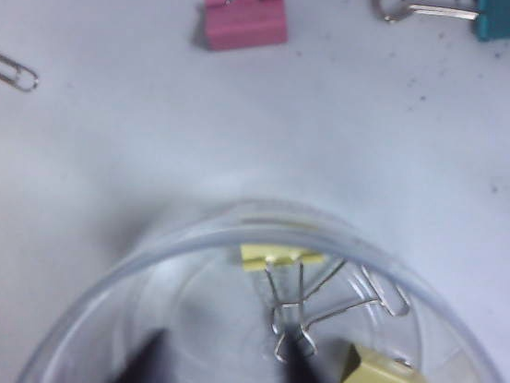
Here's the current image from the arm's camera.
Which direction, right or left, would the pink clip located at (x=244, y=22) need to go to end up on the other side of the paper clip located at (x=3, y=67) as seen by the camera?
left
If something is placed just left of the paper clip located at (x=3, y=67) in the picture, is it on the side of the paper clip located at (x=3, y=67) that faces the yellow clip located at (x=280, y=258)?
no
